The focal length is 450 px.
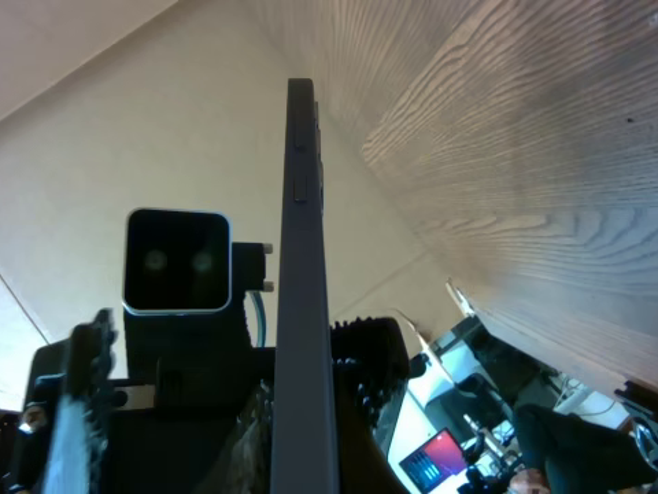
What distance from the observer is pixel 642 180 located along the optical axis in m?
0.260

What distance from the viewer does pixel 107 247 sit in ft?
2.678

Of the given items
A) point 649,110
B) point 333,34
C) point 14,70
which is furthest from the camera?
point 14,70

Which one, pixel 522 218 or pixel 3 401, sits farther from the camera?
pixel 3 401

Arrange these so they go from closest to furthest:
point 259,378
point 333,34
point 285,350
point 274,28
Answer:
point 285,350, point 259,378, point 333,34, point 274,28

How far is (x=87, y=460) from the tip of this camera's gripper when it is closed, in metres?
0.046

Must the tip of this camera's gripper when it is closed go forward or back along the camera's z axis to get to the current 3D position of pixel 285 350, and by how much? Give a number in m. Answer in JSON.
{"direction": "back", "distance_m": 0.029}

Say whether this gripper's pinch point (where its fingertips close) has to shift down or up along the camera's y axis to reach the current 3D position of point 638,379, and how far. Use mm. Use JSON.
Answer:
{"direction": "down", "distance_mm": 95}

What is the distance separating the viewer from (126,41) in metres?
0.796

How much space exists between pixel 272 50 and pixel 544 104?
649 millimetres

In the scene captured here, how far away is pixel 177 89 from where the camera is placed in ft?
2.658

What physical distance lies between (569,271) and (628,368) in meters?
0.125

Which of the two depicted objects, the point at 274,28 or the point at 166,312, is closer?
the point at 166,312

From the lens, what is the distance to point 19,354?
81.9cm

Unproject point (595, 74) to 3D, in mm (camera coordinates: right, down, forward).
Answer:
(142, -92, 239)

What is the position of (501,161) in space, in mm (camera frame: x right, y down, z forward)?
(149, -74, 388)

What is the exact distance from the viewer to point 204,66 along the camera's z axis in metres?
0.814

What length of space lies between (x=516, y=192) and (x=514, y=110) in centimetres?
9.9

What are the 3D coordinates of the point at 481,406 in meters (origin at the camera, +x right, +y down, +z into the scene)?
(1.058, 1.106, 3.105)

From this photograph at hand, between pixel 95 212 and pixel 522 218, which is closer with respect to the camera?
pixel 522 218

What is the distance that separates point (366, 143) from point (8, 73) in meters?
0.542

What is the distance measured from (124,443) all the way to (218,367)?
3.9 cm

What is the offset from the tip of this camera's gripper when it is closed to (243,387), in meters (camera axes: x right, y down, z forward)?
(-0.028, 0.016, 0.065)

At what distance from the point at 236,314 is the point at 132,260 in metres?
0.047

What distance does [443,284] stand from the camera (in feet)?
2.904

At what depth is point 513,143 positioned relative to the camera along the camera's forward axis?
0.351 meters

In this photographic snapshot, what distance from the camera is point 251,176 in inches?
32.60
